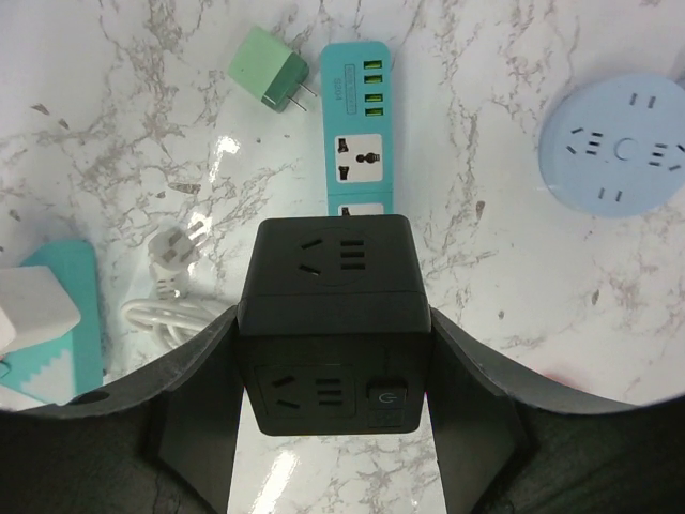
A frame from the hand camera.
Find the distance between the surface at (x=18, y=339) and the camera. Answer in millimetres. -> 273 millimetres.
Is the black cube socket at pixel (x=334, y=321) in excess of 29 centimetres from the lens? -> No.
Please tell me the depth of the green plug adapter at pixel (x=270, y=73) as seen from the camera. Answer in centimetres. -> 29.2 centimetres.
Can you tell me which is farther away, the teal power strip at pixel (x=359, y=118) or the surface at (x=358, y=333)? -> The teal power strip at pixel (x=359, y=118).
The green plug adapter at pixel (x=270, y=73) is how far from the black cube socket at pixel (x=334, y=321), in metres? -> 0.231 metres.
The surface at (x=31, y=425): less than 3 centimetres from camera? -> No.
